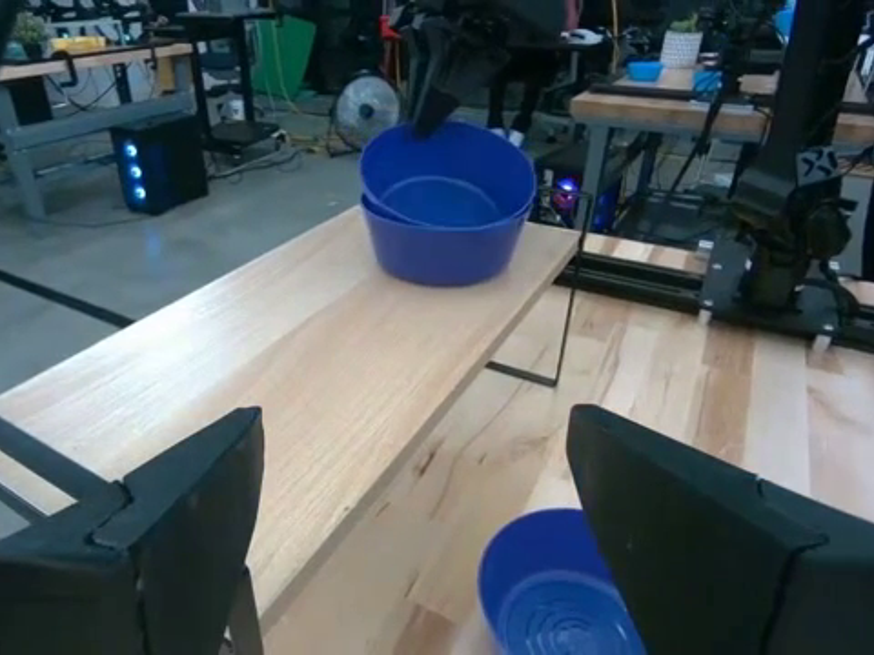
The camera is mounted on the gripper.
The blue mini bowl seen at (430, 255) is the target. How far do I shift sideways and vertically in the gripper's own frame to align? Aligning the claw with the blue mini bowl seen at (430, 255) in the end effector's frame takes 3.0 centimetres to the right and 2.8 centimetres down.
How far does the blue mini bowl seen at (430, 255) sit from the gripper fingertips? The blue mini bowl seen at (430, 255) is 28.7 centimetres away.
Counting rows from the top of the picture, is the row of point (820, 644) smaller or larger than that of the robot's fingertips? The row number is larger for point (820, 644).
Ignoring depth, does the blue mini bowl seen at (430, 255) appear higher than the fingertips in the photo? Yes.
